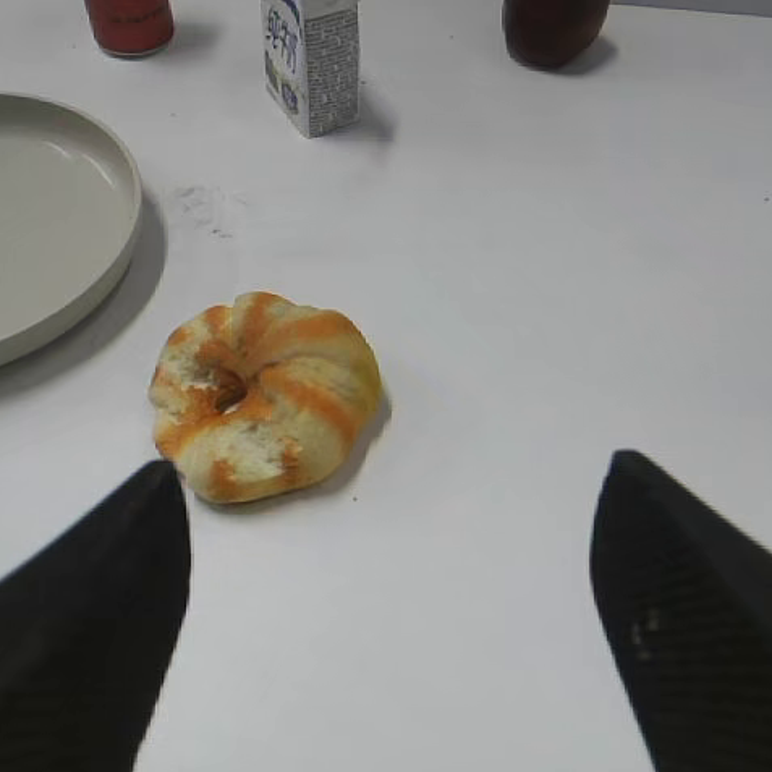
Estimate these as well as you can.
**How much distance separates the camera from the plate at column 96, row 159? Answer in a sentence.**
The distance from the camera to the plate is 47.1 cm.

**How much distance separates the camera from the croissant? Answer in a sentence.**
The distance from the camera to the croissant is 33.6 cm.

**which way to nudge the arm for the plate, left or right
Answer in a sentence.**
To grasp the plate, the jaws have to slide left.

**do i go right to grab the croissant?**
No

